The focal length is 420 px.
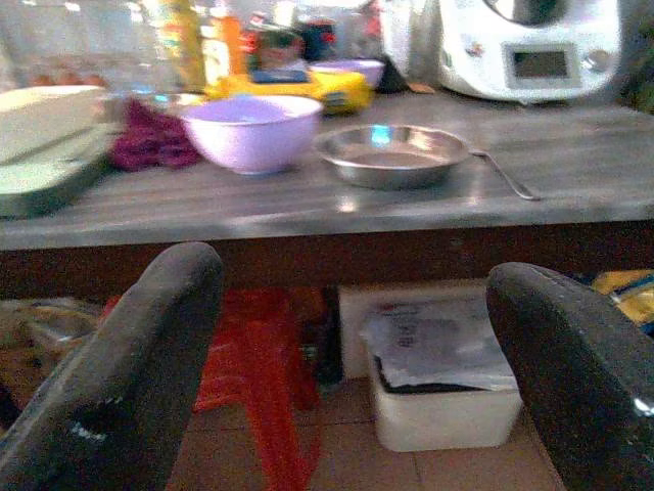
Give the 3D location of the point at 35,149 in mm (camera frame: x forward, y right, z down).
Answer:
(482, -342, -109)

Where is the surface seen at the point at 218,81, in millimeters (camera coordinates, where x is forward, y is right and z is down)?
(647, -173, -253)

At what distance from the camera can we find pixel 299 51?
824 millimetres

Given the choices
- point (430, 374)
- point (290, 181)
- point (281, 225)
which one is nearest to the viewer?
point (281, 225)

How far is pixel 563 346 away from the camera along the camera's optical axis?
0.072 metres

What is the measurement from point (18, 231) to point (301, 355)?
0.655 metres

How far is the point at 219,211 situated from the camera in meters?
0.383

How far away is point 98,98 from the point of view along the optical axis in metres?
0.595

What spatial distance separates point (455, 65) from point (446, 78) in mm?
68

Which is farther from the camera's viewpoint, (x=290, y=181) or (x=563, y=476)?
(x=290, y=181)

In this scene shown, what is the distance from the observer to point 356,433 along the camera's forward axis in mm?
992

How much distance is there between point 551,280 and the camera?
8.4 cm

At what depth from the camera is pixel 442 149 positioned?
449mm

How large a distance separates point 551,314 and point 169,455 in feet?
0.240

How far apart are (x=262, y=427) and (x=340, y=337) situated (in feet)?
1.330

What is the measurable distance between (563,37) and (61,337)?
3.587ft

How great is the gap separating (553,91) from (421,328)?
1.702 ft

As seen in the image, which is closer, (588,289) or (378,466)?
(588,289)

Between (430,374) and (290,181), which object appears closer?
(290,181)

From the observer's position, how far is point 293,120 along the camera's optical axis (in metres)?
0.404

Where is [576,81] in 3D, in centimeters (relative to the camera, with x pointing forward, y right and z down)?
(67.9, 40.8, -26.7)

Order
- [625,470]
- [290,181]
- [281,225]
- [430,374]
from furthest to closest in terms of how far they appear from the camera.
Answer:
[430,374] > [290,181] > [281,225] > [625,470]

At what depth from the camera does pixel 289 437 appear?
0.720 meters
